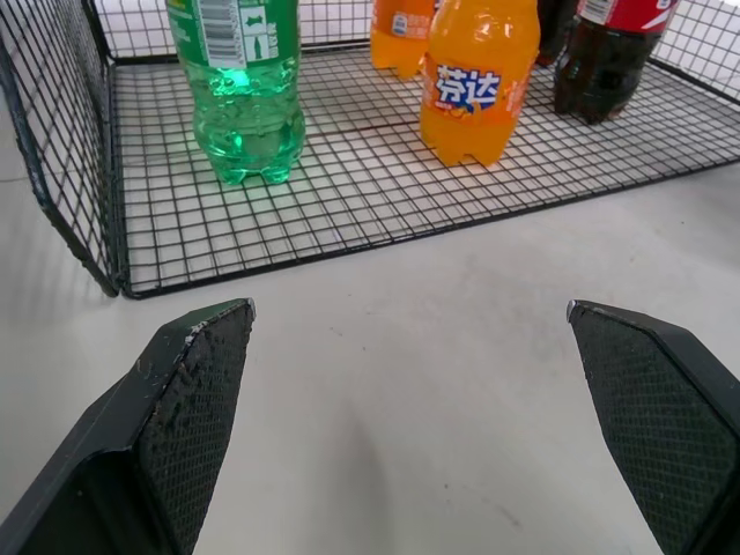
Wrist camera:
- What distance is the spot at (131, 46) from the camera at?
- 371 mm
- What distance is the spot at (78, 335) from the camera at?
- 172 mm
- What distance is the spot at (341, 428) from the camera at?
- 154 mm
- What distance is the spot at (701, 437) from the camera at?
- 63 mm
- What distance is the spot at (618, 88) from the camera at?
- 319 mm
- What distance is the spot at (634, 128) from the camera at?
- 336 mm
